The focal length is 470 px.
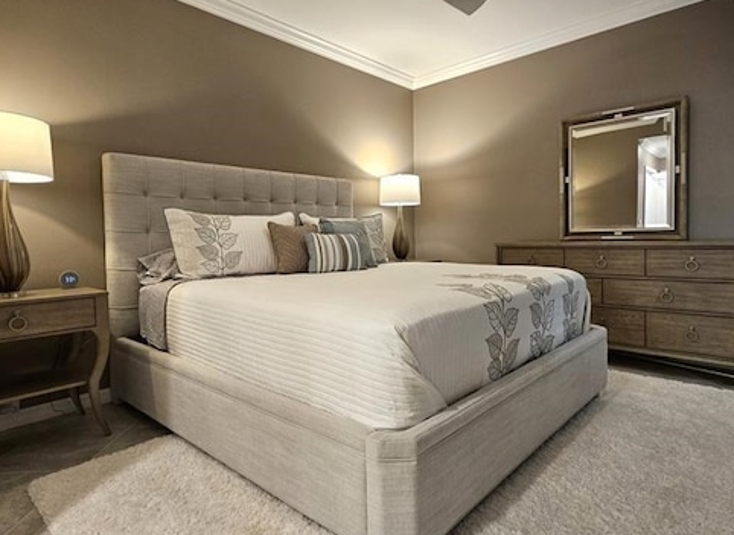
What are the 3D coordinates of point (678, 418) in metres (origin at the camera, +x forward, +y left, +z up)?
(2.30, -1.57, -0.76)

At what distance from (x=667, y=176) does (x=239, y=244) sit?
3002 mm

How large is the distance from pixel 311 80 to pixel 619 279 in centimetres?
282

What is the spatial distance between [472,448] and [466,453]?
0.13 feet

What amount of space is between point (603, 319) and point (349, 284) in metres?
2.04

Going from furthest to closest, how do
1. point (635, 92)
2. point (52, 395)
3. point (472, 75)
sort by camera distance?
point (472, 75), point (635, 92), point (52, 395)

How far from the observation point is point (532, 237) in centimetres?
409

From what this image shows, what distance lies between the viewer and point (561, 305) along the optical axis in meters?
2.22

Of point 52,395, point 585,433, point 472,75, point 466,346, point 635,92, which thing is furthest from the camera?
point 472,75

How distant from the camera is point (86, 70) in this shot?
2.68m

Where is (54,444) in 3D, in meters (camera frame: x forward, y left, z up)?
(2.18, 1.48, -0.84)

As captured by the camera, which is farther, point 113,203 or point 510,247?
point 510,247

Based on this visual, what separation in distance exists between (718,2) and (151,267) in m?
3.98

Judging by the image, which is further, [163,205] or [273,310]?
[163,205]

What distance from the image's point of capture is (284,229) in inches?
111

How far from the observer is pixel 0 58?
7.84ft

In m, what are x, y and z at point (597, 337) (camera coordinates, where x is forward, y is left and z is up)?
(2.45, -1.23, -0.37)

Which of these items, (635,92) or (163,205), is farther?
(635,92)

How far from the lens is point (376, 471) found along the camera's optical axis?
125 cm

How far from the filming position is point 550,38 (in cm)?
384

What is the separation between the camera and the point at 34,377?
234 cm

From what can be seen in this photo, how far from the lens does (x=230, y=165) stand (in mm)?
3371

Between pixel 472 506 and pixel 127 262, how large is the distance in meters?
2.25
